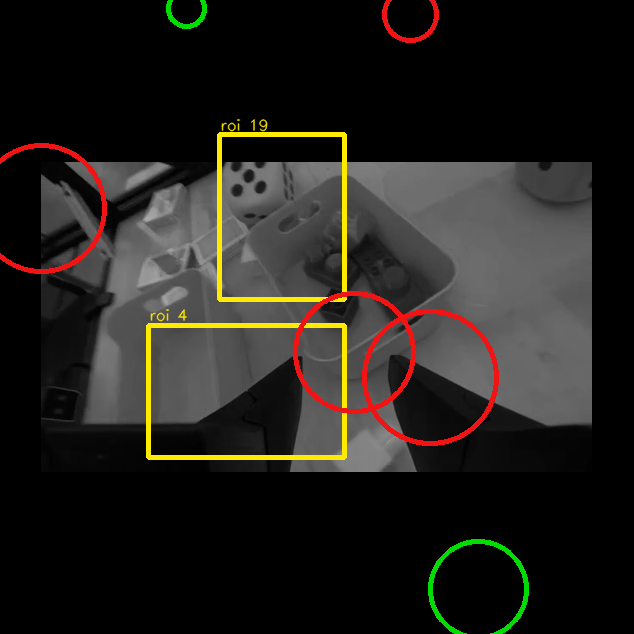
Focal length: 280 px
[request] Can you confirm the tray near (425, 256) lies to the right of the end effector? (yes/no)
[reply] yes
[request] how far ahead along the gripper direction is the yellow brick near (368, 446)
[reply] approximately 7.1 cm
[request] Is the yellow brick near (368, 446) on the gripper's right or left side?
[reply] right
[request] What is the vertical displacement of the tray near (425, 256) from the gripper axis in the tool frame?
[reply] 2.1 cm up
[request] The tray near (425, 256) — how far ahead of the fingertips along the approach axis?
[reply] approximately 15.3 cm
